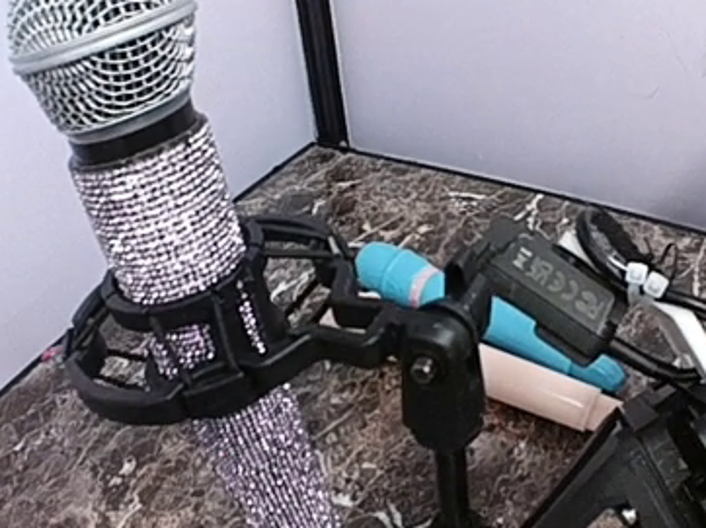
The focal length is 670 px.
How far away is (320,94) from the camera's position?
84.3cm

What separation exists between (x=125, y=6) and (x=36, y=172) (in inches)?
18.43

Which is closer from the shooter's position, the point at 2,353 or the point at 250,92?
the point at 2,353

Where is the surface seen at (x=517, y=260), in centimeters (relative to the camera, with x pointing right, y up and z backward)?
(4.9, 0.1, -19.7)

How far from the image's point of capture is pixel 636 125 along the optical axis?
0.635 m

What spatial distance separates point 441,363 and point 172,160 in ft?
0.308

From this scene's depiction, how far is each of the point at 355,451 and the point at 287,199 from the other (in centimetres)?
35.0

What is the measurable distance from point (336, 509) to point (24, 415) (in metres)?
0.289

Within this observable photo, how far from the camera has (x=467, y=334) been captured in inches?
7.41

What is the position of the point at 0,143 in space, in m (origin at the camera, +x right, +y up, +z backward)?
(-0.305, 0.106, -0.520)

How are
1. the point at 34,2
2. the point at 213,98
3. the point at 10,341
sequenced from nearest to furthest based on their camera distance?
1. the point at 34,2
2. the point at 10,341
3. the point at 213,98

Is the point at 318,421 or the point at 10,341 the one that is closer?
the point at 318,421

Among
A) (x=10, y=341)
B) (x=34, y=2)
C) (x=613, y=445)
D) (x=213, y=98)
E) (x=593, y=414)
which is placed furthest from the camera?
(x=213, y=98)

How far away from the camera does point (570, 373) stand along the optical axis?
438mm

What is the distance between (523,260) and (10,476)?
0.446 meters

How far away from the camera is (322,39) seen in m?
0.801

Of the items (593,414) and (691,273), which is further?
(691,273)

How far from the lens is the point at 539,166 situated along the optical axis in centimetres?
73.8

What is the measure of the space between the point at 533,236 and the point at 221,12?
590 millimetres

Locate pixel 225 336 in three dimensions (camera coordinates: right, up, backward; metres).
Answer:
(-0.039, -0.021, -0.199)

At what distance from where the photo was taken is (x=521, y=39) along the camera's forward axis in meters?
0.663

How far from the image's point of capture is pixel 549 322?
0.195 meters

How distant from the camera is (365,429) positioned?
0.454 metres
